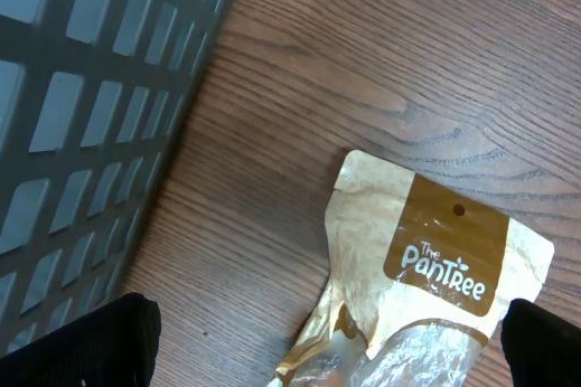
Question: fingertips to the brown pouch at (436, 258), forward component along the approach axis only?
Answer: 9.9cm

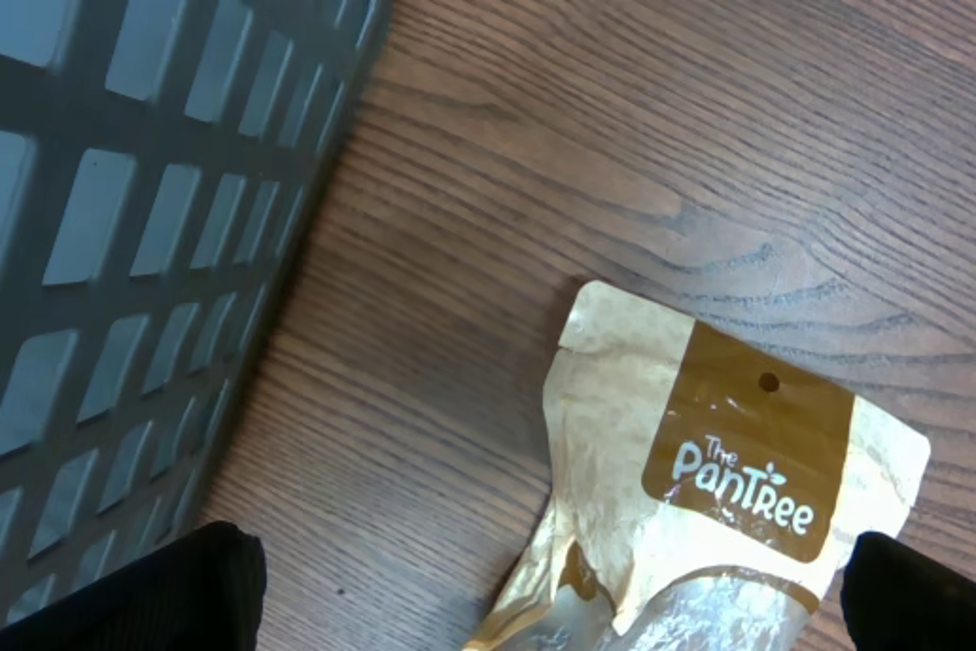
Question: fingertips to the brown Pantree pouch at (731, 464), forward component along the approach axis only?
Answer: 10.0cm

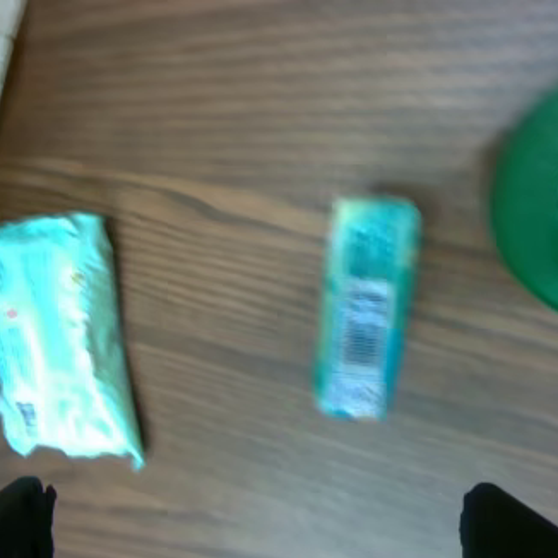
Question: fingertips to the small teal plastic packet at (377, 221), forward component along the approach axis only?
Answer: 10.1cm

